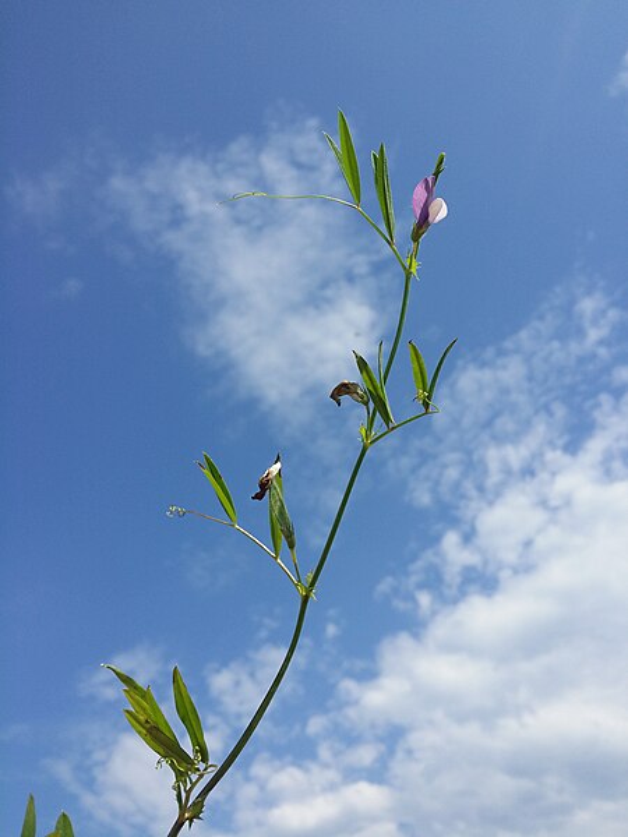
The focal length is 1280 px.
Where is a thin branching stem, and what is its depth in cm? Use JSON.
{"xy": [335, 526], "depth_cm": 30.7}
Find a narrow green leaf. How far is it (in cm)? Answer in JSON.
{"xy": [384, 190], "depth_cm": 36.0}
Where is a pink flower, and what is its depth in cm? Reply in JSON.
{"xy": [426, 207], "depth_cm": 35.0}
